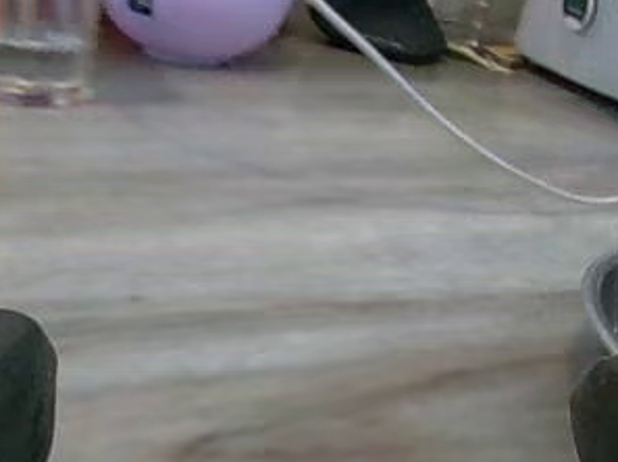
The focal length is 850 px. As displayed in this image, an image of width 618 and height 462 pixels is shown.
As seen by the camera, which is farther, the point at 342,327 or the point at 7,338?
the point at 342,327

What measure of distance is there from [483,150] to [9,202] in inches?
10.38

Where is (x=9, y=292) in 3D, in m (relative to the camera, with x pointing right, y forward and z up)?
(-0.096, 0.265, -0.020)

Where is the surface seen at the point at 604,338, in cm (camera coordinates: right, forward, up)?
(8.3, 23.9, -3.0)

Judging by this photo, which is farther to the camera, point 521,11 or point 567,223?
point 521,11

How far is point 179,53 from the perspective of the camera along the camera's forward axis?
1.802ft

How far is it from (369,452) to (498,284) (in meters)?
0.126

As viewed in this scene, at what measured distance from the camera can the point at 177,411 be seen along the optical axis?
0.730 ft

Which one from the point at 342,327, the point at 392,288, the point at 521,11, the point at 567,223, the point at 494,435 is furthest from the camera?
the point at 521,11

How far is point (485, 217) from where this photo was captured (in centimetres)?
38.9

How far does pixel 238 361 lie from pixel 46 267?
8.1cm

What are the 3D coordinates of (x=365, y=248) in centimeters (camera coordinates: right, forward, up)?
(2.2, 33.8, -0.7)

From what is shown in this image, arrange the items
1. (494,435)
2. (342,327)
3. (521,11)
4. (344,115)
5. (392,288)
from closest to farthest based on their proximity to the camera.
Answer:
(494,435) < (342,327) < (392,288) < (344,115) < (521,11)

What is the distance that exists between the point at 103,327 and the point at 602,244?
232 millimetres

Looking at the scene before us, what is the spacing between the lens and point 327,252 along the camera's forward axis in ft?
1.078

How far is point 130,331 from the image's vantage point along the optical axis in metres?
0.254

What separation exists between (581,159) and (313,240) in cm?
23.4

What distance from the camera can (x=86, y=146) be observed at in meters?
0.399

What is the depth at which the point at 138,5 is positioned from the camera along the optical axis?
52.3 centimetres

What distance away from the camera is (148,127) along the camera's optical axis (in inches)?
17.26

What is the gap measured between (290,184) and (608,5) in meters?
0.310

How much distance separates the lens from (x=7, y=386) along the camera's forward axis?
8.2cm

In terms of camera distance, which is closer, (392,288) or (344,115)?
(392,288)
